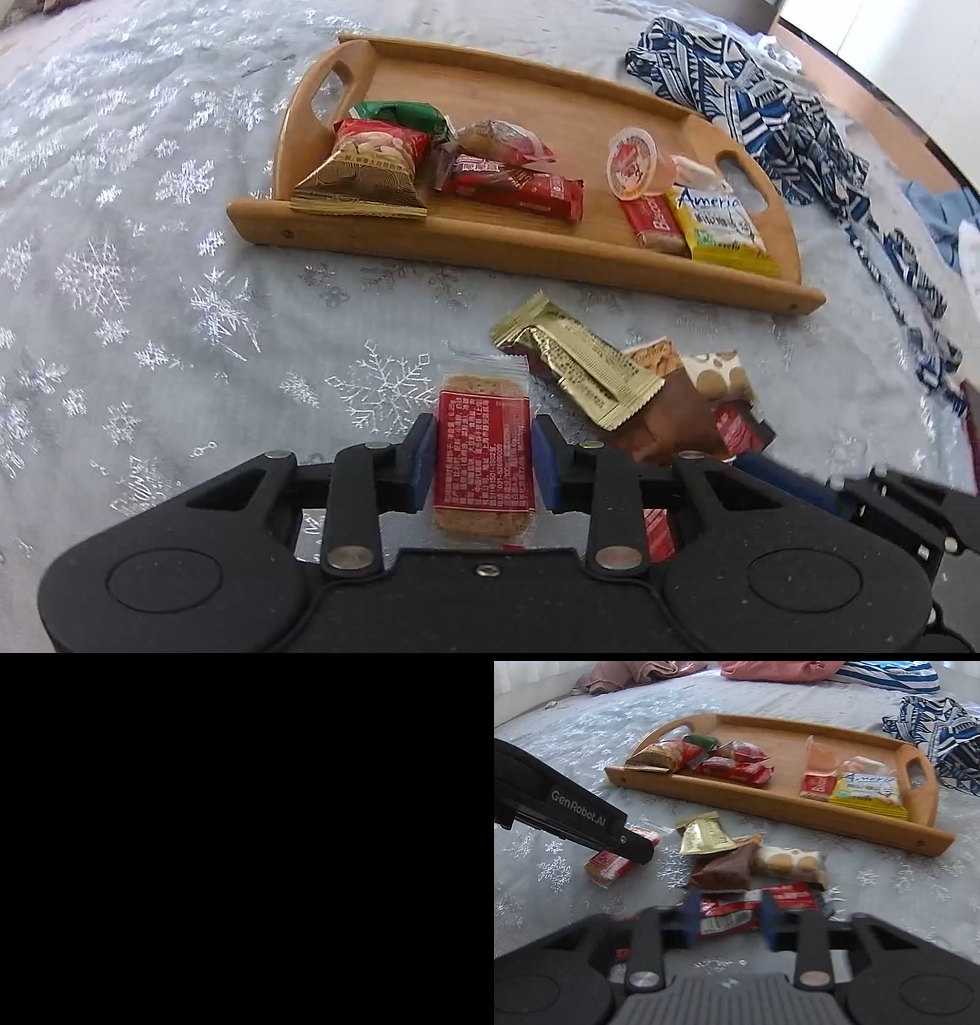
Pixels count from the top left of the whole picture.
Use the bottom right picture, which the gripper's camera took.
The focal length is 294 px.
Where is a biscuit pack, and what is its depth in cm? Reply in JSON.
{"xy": [789, 865], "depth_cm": 19.7}
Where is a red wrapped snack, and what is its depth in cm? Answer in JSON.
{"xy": [730, 916], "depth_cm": 16.4}
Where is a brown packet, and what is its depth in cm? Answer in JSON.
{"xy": [726, 871], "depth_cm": 17.5}
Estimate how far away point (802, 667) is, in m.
0.927
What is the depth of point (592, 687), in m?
1.124
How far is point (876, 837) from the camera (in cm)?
23.1
